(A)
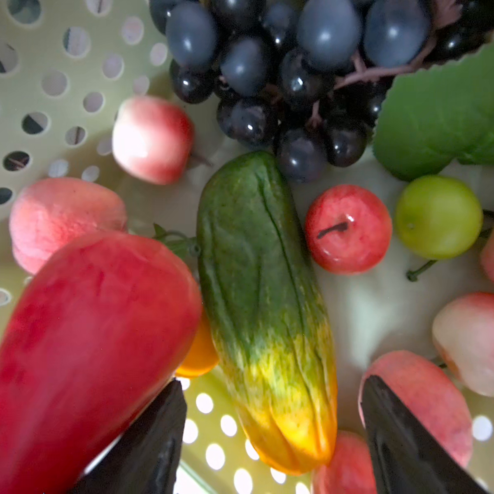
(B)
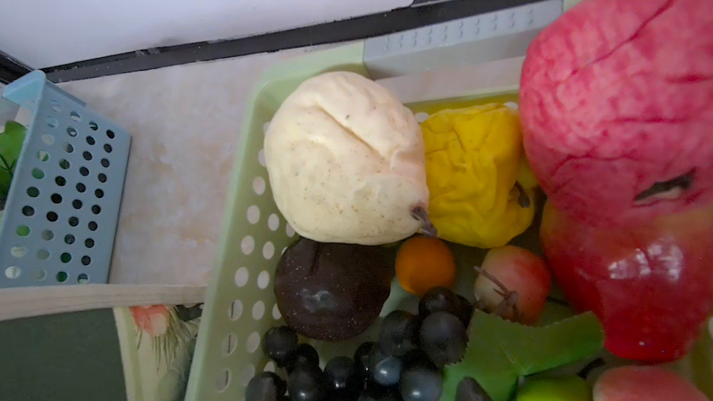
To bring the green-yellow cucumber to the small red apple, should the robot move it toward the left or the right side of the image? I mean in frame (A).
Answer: right
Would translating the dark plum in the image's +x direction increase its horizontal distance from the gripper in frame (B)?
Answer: no
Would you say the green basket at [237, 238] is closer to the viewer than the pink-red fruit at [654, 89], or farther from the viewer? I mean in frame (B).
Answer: farther
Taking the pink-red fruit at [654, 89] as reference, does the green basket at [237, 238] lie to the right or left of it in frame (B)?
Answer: left
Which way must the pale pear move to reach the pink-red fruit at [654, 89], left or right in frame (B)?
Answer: right
